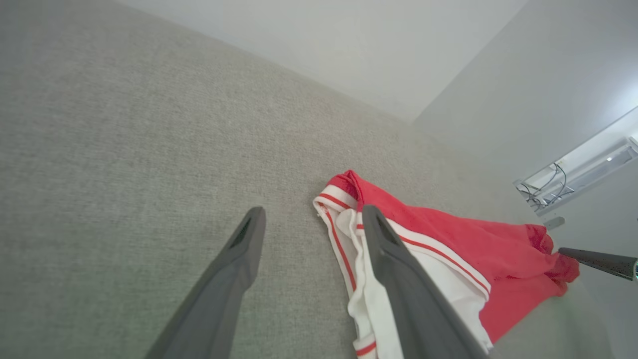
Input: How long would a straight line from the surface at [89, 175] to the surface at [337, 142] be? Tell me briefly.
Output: I'd say 0.216 meters.
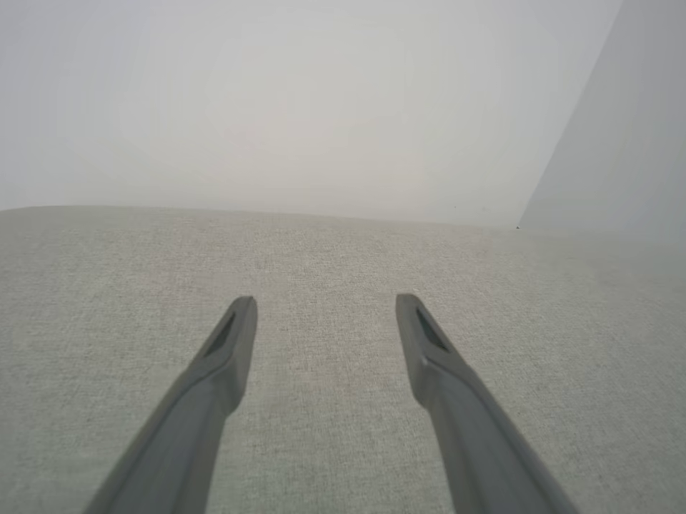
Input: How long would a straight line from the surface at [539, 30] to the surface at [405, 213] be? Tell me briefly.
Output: I'd say 0.370 meters.
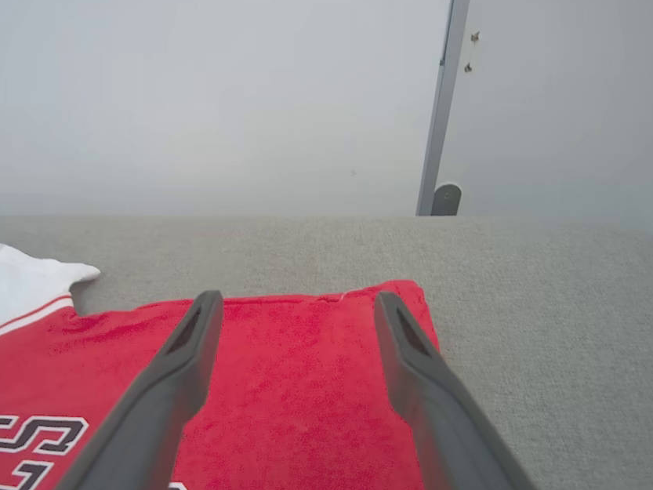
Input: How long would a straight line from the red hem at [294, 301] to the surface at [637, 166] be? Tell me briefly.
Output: I'd say 0.599 meters.
